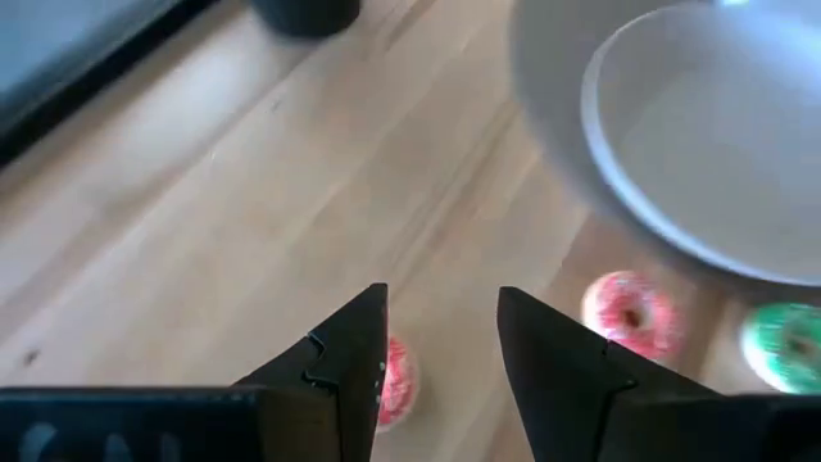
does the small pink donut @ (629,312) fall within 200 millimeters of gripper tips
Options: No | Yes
Yes
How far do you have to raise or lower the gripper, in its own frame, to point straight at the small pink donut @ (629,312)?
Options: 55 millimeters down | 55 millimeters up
55 millimeters down
